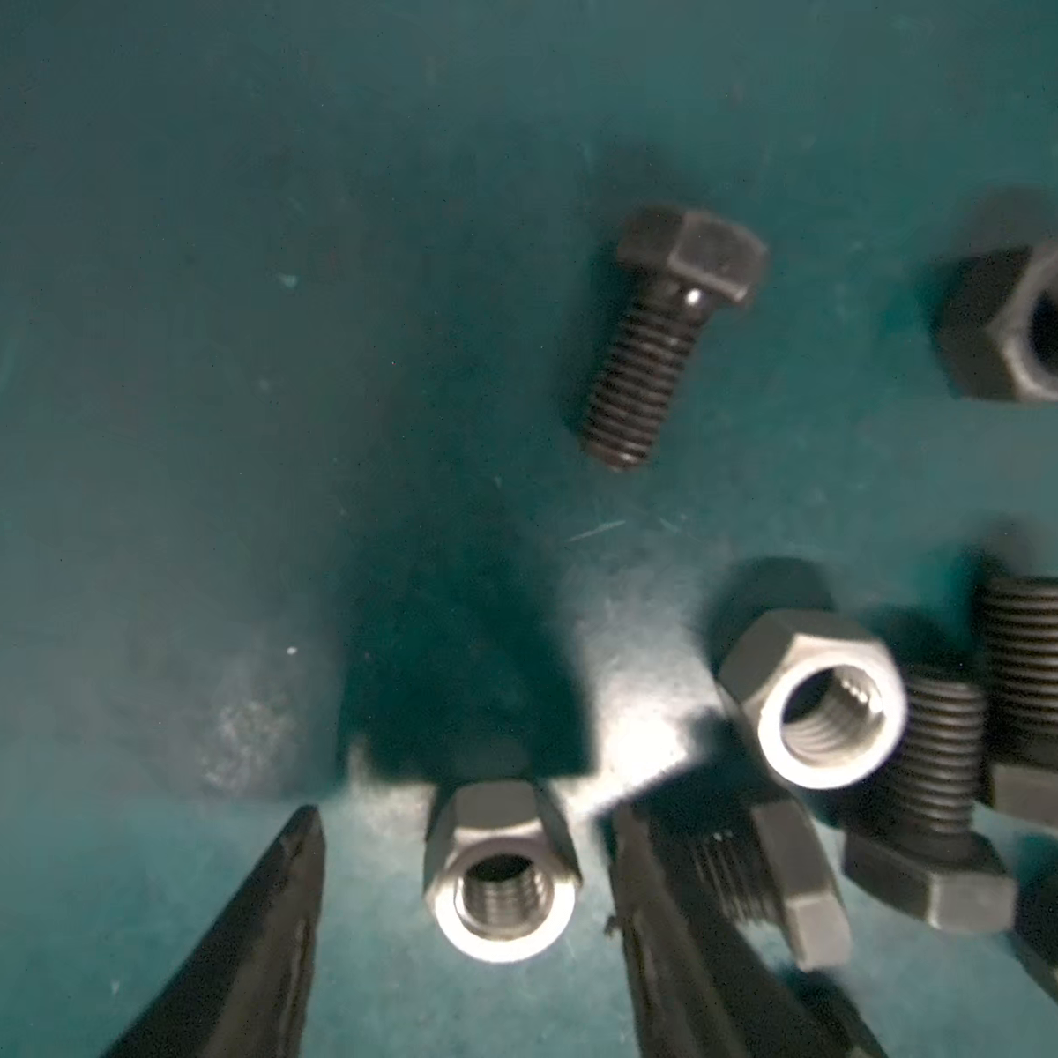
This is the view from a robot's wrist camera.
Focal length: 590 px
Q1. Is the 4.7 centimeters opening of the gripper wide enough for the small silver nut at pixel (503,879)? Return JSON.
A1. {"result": true}

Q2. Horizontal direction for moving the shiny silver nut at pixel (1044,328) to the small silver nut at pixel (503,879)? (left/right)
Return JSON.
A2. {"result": "left"}

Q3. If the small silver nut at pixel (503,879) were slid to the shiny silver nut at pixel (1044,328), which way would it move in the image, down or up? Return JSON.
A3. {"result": "up"}

